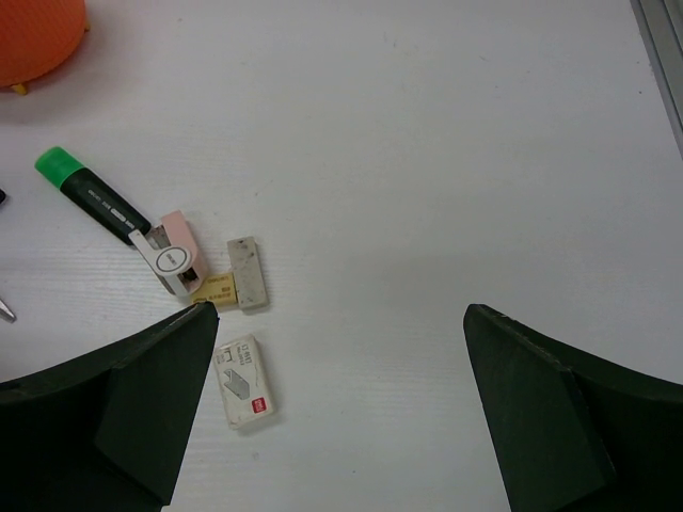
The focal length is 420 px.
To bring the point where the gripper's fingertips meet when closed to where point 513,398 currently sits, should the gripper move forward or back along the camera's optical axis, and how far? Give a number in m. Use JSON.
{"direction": "back", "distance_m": 0.042}

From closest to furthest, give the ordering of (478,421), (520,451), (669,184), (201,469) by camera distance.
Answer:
(520,451) < (201,469) < (478,421) < (669,184)

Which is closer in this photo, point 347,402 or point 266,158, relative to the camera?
point 347,402

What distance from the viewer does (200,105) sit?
0.374m

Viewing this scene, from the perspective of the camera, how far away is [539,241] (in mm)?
345

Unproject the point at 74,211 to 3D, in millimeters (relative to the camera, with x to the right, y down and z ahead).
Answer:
(-208, -34, 329)

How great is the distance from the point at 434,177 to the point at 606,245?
0.154 meters

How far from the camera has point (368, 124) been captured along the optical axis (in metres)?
0.377

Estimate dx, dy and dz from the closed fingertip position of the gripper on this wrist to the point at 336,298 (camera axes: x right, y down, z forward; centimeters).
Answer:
(-0.1, 1.2, 16.8)

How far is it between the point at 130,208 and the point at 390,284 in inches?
8.19

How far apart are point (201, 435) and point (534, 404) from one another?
0.242 m

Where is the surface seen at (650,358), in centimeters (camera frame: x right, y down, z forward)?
(23.7, 7.9, 31.5)

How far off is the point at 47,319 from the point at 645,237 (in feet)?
1.563

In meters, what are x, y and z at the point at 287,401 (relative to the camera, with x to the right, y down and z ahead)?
(-0.034, 0.101, 0.288)

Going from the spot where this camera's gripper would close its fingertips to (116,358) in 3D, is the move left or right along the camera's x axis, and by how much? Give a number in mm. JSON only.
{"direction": "left", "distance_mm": 49}

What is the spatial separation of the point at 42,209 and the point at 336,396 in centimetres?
27.1

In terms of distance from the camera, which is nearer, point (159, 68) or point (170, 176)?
point (170, 176)

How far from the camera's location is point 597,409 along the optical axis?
0.236 feet

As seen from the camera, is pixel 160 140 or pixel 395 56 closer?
pixel 160 140

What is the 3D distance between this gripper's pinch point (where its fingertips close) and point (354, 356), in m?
0.162

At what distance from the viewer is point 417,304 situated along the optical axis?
319 millimetres

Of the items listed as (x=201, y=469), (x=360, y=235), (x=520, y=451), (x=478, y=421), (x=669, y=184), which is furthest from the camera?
(x=669, y=184)

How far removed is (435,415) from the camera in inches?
11.46

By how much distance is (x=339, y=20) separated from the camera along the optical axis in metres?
0.422

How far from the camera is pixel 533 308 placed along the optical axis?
32.4 centimetres

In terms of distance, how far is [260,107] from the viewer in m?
0.377

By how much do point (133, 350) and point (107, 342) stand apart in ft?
0.755
